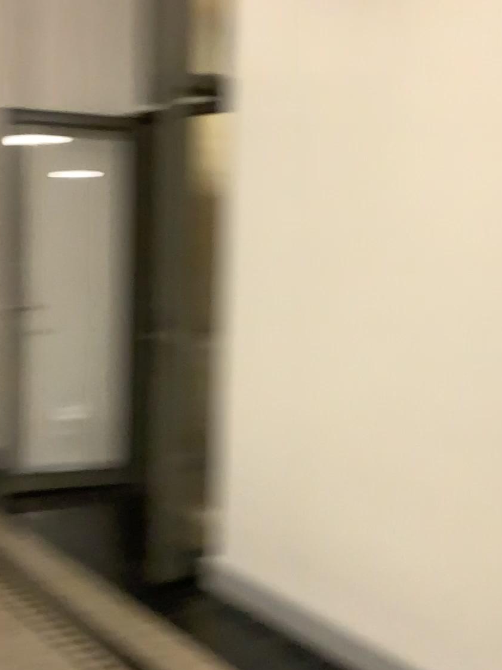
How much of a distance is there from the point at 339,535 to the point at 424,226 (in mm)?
1128

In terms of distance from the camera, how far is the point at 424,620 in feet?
9.88

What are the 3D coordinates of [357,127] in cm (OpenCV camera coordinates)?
(36, -69, 320)

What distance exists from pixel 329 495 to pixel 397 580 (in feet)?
1.33

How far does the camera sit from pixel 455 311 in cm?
287

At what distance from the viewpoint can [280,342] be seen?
142 inches

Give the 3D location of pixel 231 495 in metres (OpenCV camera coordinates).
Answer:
(-0.08, 0.65, 3.87)

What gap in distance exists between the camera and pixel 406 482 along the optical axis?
3.06 m

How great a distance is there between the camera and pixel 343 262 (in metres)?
3.28

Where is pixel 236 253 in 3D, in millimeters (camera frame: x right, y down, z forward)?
(-60, -327, 3834)

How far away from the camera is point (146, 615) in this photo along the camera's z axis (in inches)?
147

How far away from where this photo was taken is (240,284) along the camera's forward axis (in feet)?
12.5

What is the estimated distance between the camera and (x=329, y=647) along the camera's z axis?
11.0ft

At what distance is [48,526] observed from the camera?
4703mm
